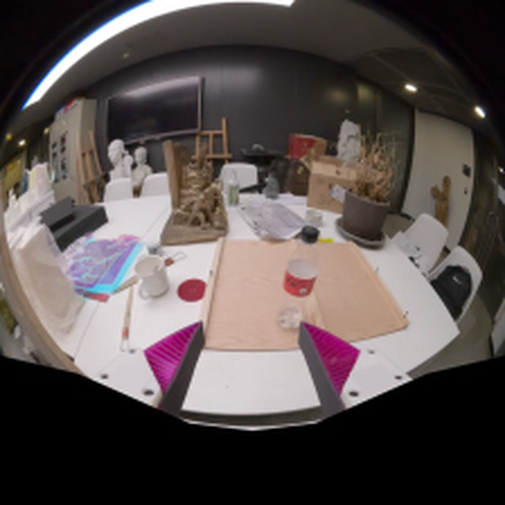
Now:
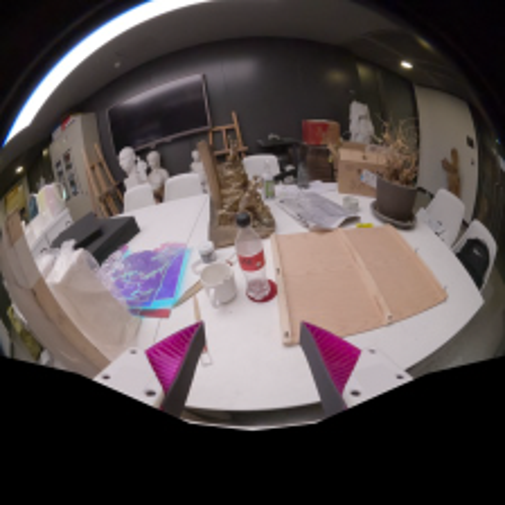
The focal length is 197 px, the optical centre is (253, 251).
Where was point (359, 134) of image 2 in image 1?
[346, 153]
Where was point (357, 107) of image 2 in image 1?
[348, 126]
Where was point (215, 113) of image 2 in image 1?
[206, 117]
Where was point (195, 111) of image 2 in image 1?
[188, 113]
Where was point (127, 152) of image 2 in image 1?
[117, 144]
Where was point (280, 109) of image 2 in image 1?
[270, 120]
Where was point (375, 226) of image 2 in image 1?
[335, 242]
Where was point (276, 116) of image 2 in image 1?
[265, 127]
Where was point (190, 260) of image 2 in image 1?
[139, 253]
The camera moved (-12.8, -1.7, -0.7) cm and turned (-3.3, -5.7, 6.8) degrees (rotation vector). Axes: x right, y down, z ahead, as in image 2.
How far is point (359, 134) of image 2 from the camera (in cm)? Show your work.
Match in image 1: (346, 153)
Lens distortion: too large to triangulate
Depth ≈ 186.8 cm
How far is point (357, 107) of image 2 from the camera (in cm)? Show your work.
Match in image 1: (348, 126)
Lens distortion: too large to triangulate
Depth ≈ 168.2 cm
